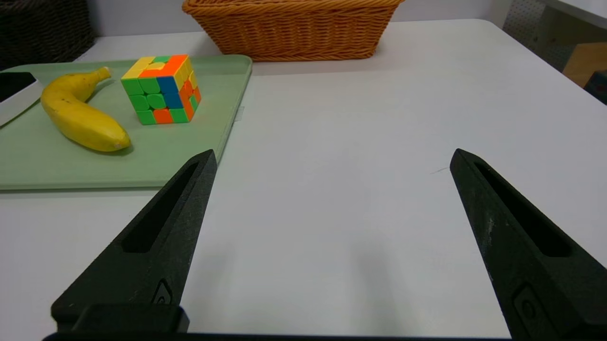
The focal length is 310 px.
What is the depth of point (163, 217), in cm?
8.7
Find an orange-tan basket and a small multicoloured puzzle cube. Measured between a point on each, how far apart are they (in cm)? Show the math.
Orange-tan basket: pixel (271, 30), depth ≈ 41.1 cm
Small multicoloured puzzle cube: pixel (159, 81), depth ≈ 30.3 cm
Difference across the image ≈ 14.1 cm
Depth difference = 41.1 - 30.3 = 10.8 cm
Distance = sqrt(difference across the image^2 + depth difference^2) = sqrt(14.1^2 + 10.8^2) = 17.8 cm
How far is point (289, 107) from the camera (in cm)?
35.5
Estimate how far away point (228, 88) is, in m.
0.394
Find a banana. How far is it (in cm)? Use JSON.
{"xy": [87, 126], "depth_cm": 28.7}
